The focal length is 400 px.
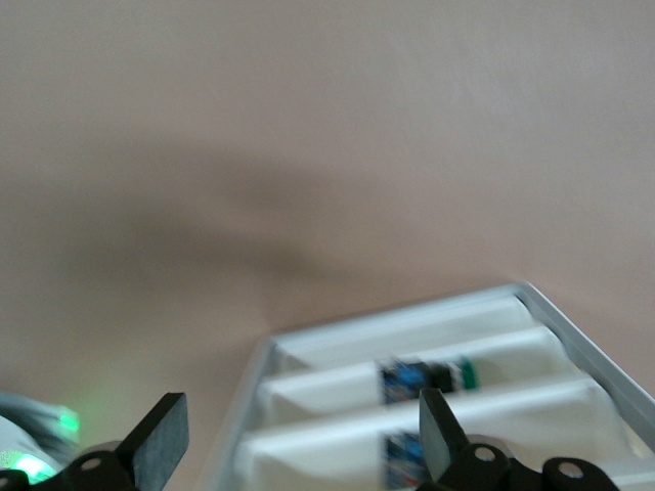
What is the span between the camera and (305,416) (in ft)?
1.174

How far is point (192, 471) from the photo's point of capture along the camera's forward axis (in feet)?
1.750

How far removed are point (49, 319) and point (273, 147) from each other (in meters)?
0.345

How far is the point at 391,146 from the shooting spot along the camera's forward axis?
1.208 ft

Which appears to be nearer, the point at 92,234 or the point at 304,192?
the point at 304,192

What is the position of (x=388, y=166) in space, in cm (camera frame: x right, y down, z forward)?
(5.4, -7.9, 37.4)

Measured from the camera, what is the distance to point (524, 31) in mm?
327

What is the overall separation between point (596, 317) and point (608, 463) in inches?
9.15

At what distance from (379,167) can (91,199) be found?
0.299 meters

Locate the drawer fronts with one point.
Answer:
(409,353)

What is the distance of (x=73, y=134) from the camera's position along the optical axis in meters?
0.389

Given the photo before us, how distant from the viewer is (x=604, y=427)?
0.246 metres

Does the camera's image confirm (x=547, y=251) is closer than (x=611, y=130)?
No

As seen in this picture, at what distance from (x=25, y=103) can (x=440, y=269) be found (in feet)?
1.446

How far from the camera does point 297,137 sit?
1.222 feet

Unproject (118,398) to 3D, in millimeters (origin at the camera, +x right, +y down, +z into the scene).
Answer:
(-270, 189, 500)

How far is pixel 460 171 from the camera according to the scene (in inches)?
14.57

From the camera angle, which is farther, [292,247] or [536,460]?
[292,247]
